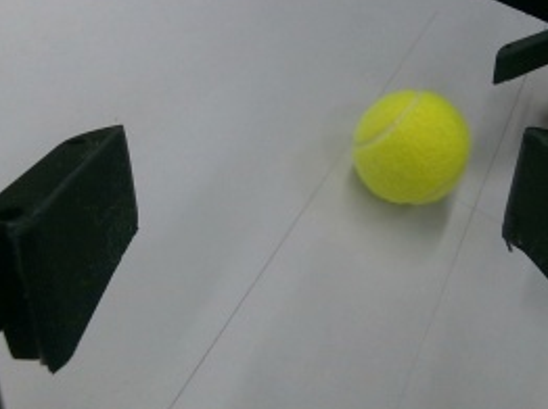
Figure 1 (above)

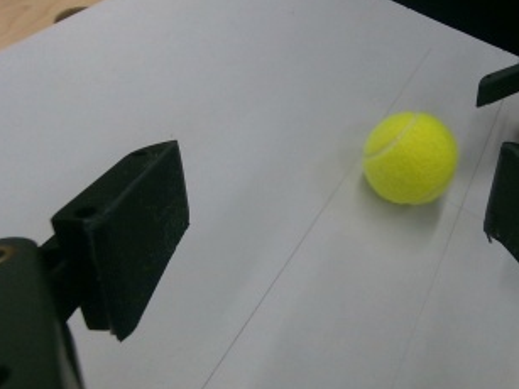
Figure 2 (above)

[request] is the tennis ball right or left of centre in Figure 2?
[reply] right
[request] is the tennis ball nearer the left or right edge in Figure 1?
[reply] right
